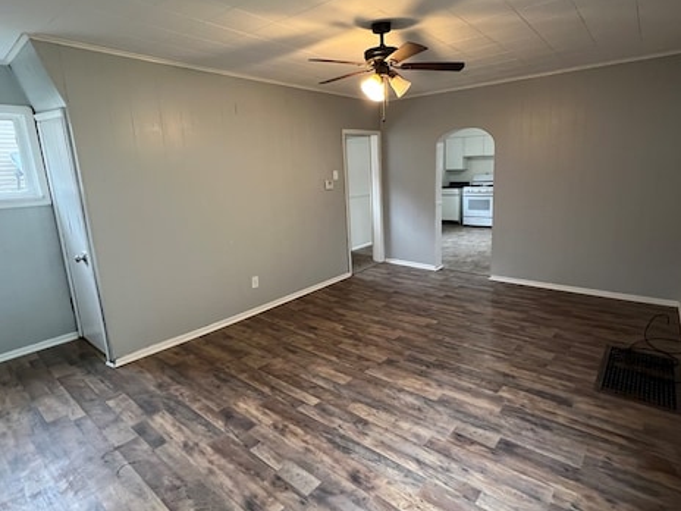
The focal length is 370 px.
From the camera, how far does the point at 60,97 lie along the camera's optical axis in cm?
283

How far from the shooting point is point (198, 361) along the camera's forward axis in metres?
3.32

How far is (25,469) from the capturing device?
90.1 inches

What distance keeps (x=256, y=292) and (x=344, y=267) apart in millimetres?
1539

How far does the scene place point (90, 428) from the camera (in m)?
2.59

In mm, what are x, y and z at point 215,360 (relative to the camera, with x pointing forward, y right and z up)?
(3332, -1081, -910)

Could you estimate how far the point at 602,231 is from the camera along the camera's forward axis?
3.97 m

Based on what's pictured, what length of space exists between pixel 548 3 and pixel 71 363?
465 cm

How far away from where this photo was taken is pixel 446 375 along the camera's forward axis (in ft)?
9.36

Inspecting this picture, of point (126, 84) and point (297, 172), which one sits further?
point (297, 172)

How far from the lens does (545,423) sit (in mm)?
2250

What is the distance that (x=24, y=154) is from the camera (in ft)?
11.5

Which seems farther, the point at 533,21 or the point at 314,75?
the point at 314,75

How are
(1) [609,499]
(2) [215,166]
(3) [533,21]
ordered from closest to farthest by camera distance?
1. (1) [609,499]
2. (3) [533,21]
3. (2) [215,166]

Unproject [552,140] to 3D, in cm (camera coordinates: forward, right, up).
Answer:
(410, 253, 137)

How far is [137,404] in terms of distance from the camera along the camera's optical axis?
2.80 metres

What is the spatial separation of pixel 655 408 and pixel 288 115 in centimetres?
429

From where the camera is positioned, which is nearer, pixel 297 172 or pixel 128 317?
pixel 128 317

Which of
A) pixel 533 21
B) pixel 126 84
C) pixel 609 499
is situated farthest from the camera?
pixel 126 84

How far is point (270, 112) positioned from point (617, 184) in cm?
393

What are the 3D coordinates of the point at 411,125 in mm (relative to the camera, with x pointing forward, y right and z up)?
(5254, 1076, 1932)

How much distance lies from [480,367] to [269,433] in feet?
5.50

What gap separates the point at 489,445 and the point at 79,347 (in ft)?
12.3
